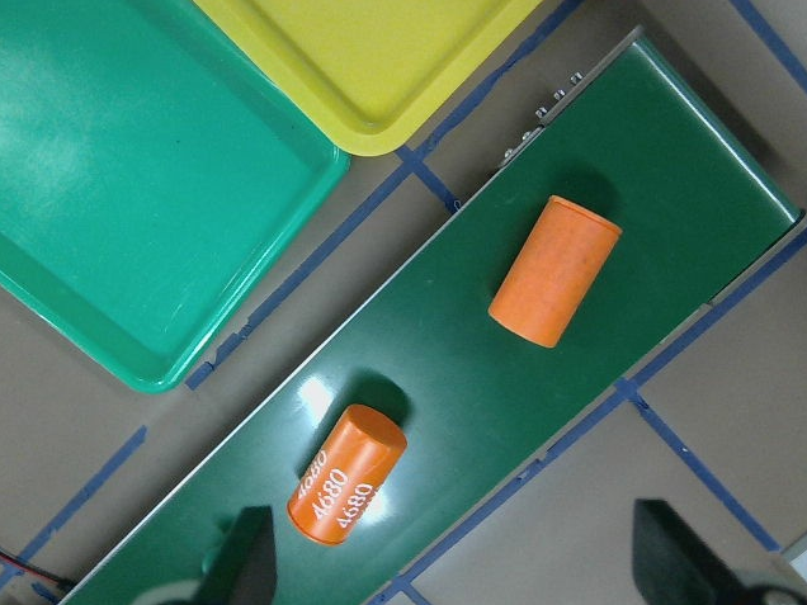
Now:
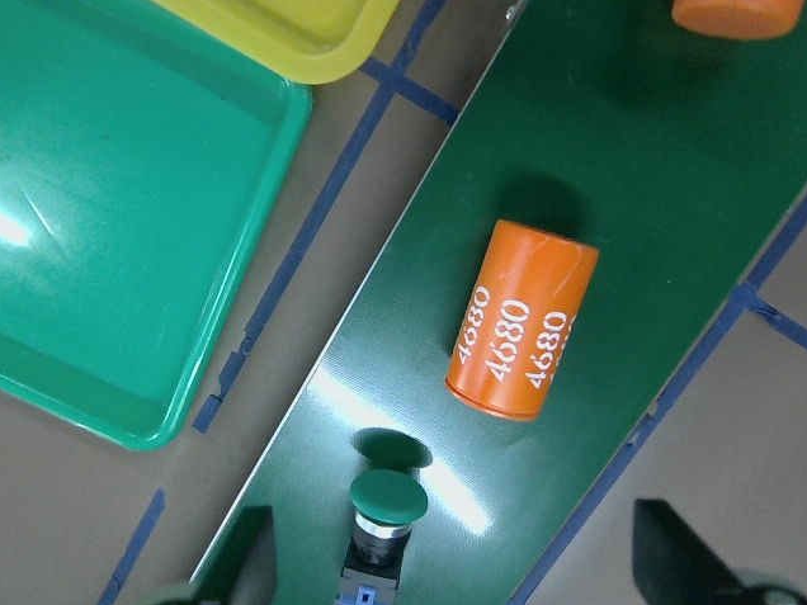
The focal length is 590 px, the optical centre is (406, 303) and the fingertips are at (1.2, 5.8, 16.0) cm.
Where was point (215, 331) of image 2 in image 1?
[227, 316]
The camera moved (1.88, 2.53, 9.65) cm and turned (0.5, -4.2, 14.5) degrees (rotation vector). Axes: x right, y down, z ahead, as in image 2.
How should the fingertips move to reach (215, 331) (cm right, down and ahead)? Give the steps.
In image 1: (227, 316)
Lens distortion: small
Corrected for the turn = (227, 316) rotated by (-0.5, 4.2, -14.5) degrees = (282, 359)
Shift in x = 282 - 215 = 67 px
Pixels from centre = 282 - 406 = -124 px
Depth = (focal length * move right - pixels from centre * move ahead) / shift = (590 * 1.88 - (-124) * 9.65) / 67 = (1109.2 - (-1196.6)) / 67 = 2305.8 / 67 = 34.4 cm
Right of the camera = (x - centre x) * depth / focal length = (215 - 406) * 34.4 / 590 = -11.1 cm
Down from the camera = (y - centre y) * depth / focal length = (331 - 303) * 34.4 / 590 = 1.6 cm
From the fingertips = (right, down, depth) - fingertips = (-11.1, 1.6, 34.4) - (1.2, 5.8, 16.0) = (-12.3, -4.2, 18.4) cm
Between the fingers? no
